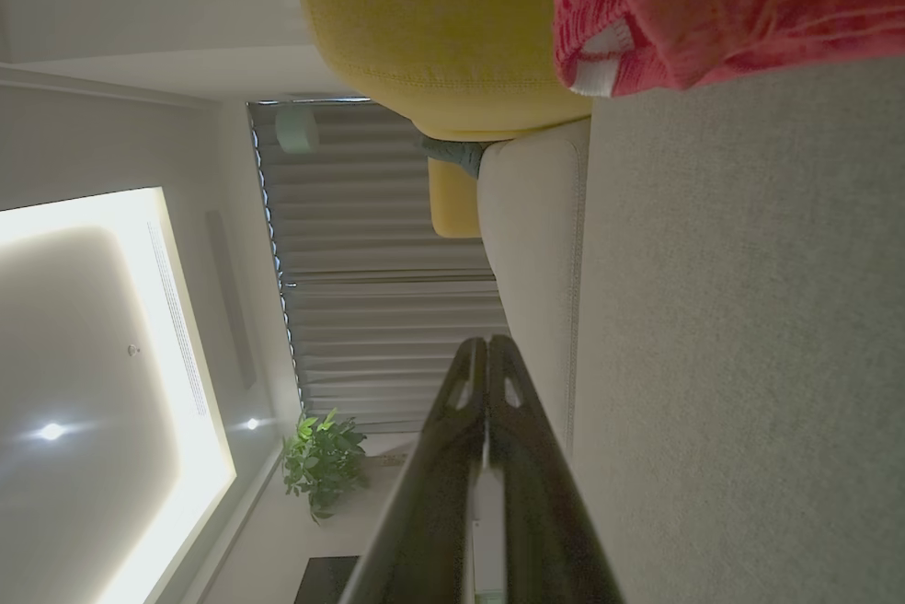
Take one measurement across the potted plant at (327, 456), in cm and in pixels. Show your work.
Physical size ~ 68.2 cm
Endpoints: (287, 489), (357, 432)
Apparent size = sqrt((357 - 287)**2 + (489 - 432)**2) = 90 px
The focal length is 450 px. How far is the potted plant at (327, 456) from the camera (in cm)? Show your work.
Distance = focal length * physical size / apparent size = 450 * 68.2 / 90 = 341.0 cm
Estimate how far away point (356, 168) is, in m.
3.668
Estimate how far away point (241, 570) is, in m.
3.008
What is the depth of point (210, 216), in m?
3.451
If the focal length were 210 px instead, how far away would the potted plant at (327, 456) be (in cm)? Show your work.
Distance = focal length * physical size / apparent size = 210 * 68.2 / 90 = 159.1 cm
